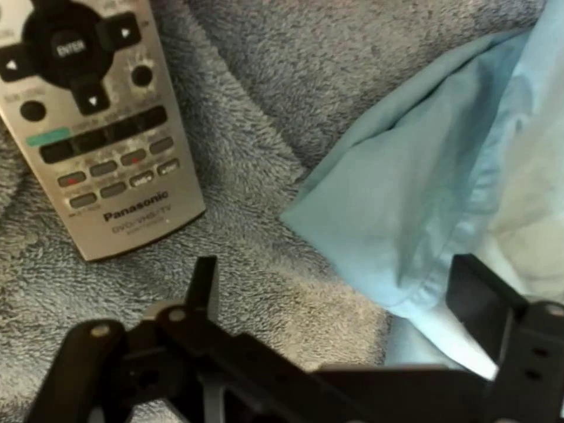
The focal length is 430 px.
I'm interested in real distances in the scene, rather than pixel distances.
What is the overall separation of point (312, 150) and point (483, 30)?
113 mm

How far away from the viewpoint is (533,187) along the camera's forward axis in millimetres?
229

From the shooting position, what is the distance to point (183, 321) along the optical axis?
0.363 feet

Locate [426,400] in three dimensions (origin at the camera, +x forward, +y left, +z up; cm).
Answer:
(8.8, -2.9, -3.8)

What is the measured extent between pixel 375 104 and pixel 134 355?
0.159 metres

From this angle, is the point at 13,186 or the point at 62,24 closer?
the point at 62,24

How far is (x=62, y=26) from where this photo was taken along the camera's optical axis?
11.0 cm

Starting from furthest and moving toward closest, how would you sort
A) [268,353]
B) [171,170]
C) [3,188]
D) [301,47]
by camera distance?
[301,47] → [171,170] → [3,188] → [268,353]

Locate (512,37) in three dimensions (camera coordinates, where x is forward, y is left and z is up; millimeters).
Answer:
(202, -104, 78)

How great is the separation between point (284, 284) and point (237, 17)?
0.401ft

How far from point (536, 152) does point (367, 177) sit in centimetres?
9.8

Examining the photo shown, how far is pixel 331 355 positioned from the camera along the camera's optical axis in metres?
0.239

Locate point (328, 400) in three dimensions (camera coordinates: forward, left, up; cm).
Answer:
(7.6, -0.8, -3.3)

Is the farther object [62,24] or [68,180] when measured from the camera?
[68,180]

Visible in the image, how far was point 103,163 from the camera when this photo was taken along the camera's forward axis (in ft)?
0.444

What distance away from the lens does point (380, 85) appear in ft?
0.689

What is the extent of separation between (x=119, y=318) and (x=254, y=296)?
6.2 cm

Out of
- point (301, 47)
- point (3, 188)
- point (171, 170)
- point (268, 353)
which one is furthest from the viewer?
point (301, 47)

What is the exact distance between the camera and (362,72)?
7.97 inches

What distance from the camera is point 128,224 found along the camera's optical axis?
0.506 ft

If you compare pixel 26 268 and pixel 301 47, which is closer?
pixel 26 268

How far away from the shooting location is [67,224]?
5.60 inches

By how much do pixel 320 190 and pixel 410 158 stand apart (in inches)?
1.63
